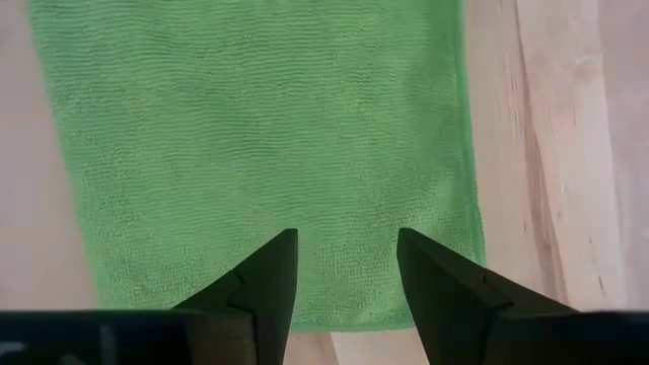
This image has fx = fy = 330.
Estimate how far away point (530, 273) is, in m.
0.199
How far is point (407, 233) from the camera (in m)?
0.102
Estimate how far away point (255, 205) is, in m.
0.172
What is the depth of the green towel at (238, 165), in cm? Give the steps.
True size ≈ 20.7 cm
Edge pixels: (67, 165), (472, 165)
Size in the image = 472 − 67 = 405 px
Distance = focal length × true size / size in the image = 330 × 20.7 / 405 = 16.9 cm
